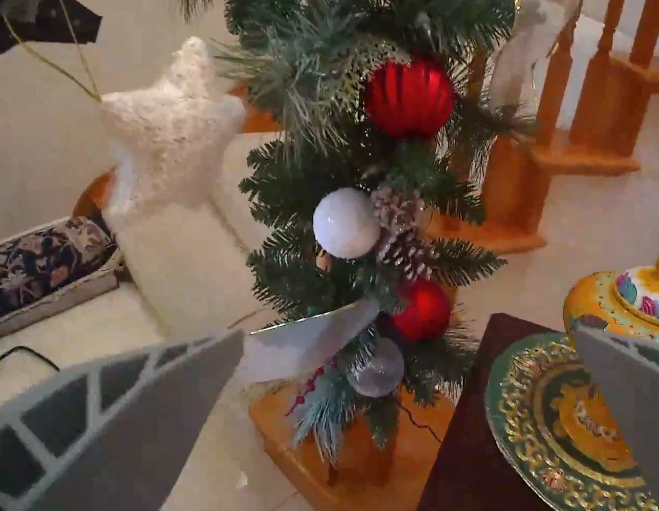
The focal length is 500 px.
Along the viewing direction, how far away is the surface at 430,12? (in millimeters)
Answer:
That's 366mm.
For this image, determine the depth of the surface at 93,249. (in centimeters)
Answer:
Roughly 164.0cm from the viewpoint.
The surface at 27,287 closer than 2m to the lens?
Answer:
Yes
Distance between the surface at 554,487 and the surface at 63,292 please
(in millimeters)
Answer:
That's roughly 1549mm.
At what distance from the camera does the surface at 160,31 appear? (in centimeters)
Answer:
Roughly 164.6cm.
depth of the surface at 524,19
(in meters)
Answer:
The surface at 524,19 sits about 0.337m away.
